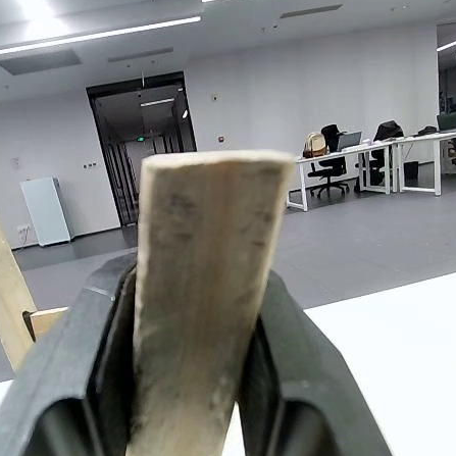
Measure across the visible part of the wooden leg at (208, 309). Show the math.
Physical size: about 2.5 cm
Endpoints: (135, 306), (258, 312)
Size in the image = sqrt((258 - 135)^2 + (312 - 306)^2) = 123 px
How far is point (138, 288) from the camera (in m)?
0.062
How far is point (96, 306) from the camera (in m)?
0.065
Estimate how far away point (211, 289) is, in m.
0.061
